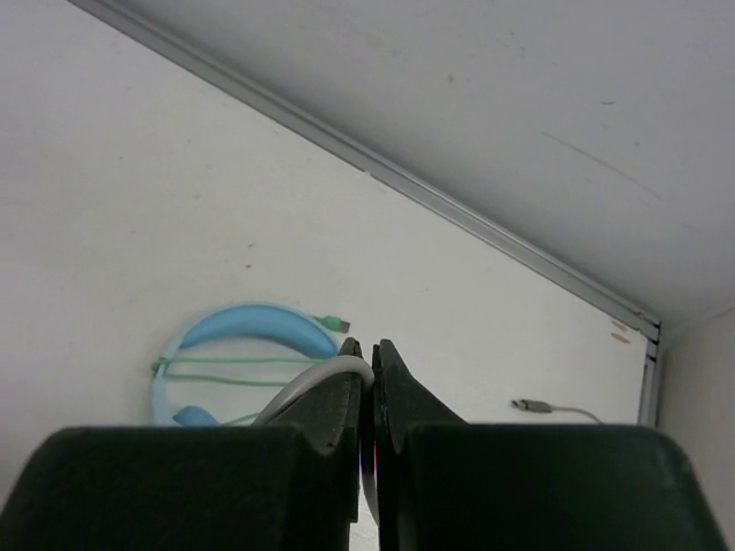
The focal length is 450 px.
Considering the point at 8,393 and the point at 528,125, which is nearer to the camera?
the point at 8,393

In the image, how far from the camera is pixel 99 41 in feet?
1.918

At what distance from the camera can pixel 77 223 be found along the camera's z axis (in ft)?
1.579

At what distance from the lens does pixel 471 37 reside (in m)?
0.501

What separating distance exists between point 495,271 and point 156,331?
426mm

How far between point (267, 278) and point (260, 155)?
0.174 metres

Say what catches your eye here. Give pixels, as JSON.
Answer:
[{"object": "thin grey cable", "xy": [301, 390]}]

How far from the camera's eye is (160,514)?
30 mm

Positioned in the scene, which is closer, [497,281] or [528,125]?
[528,125]

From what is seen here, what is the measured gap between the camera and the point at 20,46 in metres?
0.547

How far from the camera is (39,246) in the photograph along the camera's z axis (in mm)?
460

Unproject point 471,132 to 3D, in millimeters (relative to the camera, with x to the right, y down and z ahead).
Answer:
(130, -193, 595)

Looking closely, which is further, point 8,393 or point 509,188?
point 509,188

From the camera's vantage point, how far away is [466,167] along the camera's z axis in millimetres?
642

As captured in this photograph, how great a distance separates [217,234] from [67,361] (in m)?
0.197

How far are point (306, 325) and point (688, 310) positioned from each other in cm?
58.1

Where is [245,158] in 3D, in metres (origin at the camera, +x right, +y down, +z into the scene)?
(-0.164, -0.153, 0.577)

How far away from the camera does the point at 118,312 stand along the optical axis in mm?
457
